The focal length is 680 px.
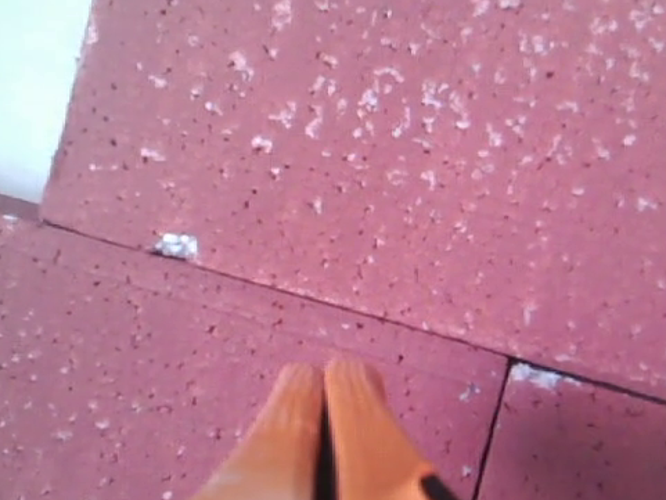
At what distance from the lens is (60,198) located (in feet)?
0.59

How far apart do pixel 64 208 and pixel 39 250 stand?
0.01m

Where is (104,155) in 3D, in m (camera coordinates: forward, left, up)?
(0.179, 0.060, 0.025)

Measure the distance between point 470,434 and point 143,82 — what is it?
0.396ft

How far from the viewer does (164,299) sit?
177mm

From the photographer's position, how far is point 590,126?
160mm

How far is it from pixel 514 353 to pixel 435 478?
8.7 centimetres

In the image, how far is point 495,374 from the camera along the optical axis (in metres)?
0.16

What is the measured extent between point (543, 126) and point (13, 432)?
15.7 centimetres

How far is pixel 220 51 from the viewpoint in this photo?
174mm

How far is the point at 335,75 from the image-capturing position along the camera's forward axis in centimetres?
16.9

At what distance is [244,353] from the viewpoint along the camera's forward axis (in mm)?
174

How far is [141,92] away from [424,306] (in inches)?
3.60

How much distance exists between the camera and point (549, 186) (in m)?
0.16

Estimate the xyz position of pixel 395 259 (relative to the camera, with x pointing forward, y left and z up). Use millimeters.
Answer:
(167, -15, -2)

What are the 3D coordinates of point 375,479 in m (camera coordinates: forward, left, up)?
(0.080, -0.005, -0.027)

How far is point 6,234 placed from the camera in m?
0.18

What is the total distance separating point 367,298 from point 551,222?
0.156 feet
